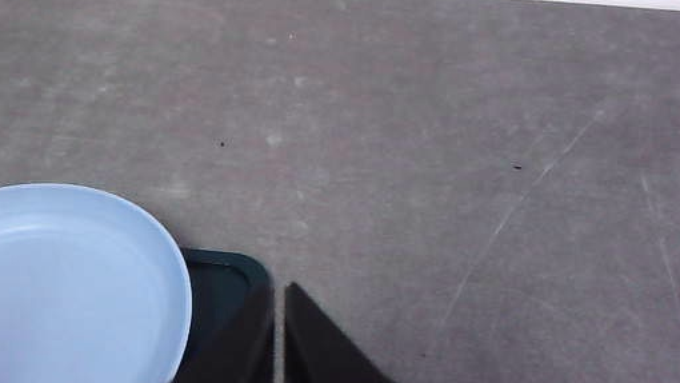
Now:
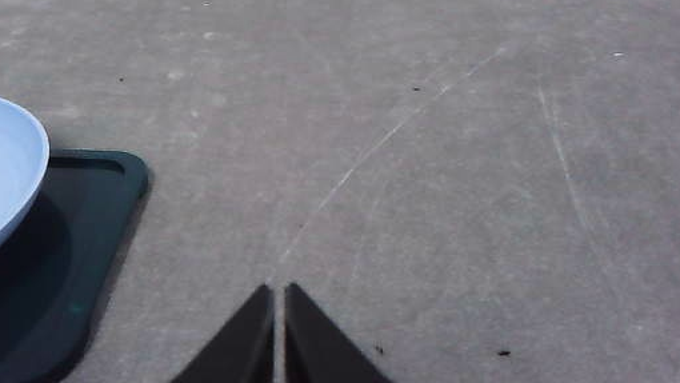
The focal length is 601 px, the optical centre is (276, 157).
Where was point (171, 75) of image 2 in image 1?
[270, 139]
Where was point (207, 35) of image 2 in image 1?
[298, 81]
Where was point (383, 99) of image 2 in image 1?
[485, 181]
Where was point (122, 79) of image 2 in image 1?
[223, 144]
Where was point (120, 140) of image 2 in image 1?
[234, 230]
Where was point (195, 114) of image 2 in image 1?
[301, 195]
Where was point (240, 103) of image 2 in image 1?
[344, 182]
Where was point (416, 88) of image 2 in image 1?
[517, 166]
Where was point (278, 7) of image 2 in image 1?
[364, 41]
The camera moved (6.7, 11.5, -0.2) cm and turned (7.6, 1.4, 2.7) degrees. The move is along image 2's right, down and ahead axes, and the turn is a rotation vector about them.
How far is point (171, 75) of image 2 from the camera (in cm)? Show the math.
Match in image 1: (270, 139)
Lens distortion: small
Corrected for the turn = (270, 139) rotated by (-7.6, -1.4, -2.7) degrees = (256, 220)
Disparity in y = 220 - 75 = 145 px
Pixels from centre = 220 - 157 = 63 px
Depth = (focal length * move down - pixels from centre * move ahead) / disparity = (601 * 11.5 - 63 * (-0.2)) / 145 = (6911.5 - (-12.6)) / 145 = 6924.1 / 145 = 47.8 cm
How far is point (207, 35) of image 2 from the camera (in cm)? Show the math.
Match in image 1: (298, 81)
Lens distortion: small
Corrected for the turn = (298, 81) rotated by (-7.6, -1.4, -2.7) degrees = (281, 161)
Disparity in y = 161 - 35 = 126 px
Pixels from centre = 161 - 157 = 4 px
Depth = (focal length * move down - pixels from centre * move ahead) / disparity = (601 * 11.5 - 4 * (-0.2)) / 126 = (6911.5 - (-0.8)) / 126 = 6912.3 / 126 = 54.9 cm
